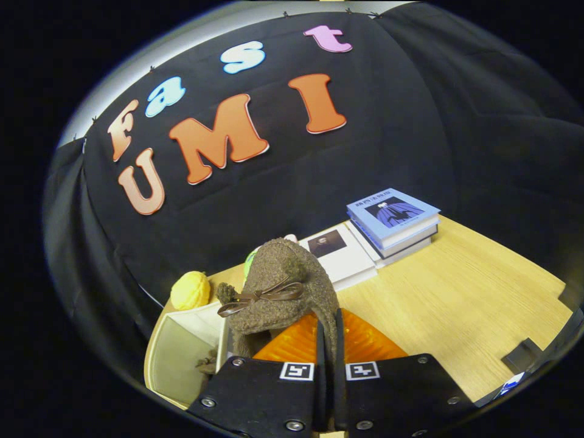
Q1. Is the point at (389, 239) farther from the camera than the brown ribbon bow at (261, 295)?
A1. Yes

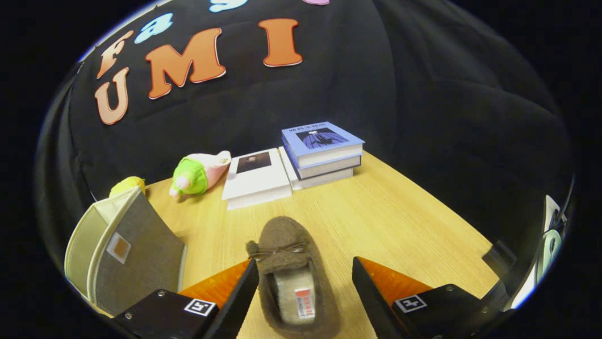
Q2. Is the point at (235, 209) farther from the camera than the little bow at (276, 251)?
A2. Yes

